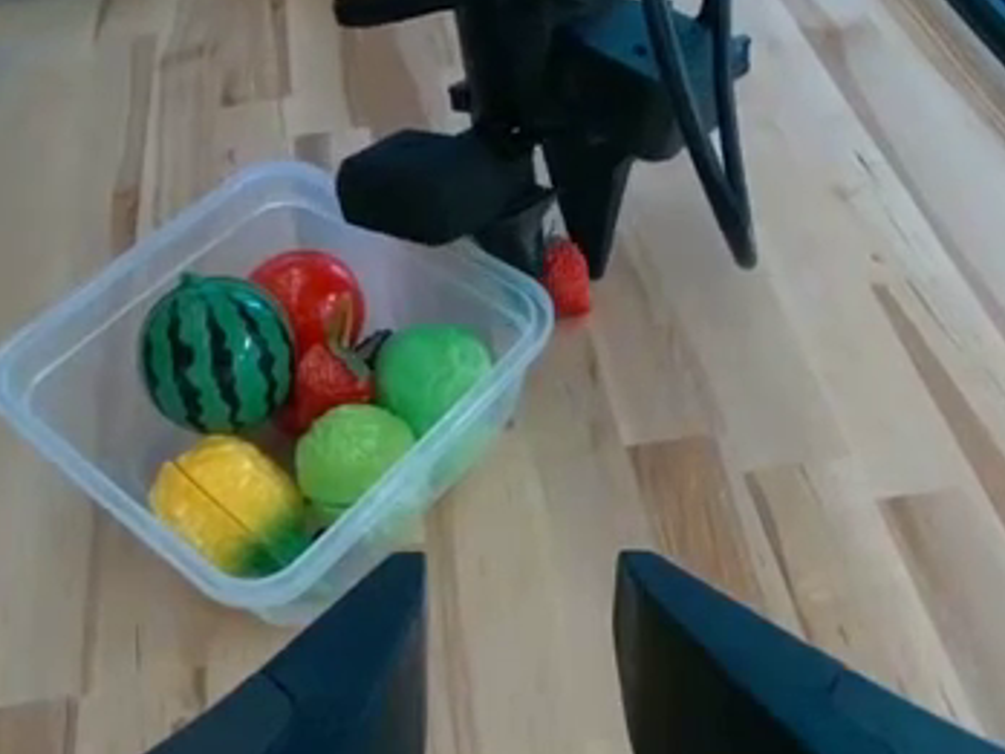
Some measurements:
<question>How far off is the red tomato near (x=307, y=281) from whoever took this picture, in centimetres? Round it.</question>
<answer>39 cm.</answer>
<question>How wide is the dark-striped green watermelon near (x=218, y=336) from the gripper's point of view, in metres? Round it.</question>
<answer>0.06 m.</answer>
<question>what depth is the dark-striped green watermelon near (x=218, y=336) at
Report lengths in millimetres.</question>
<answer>369 mm.</answer>
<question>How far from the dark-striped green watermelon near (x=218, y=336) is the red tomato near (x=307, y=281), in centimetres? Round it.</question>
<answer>5 cm.</answer>
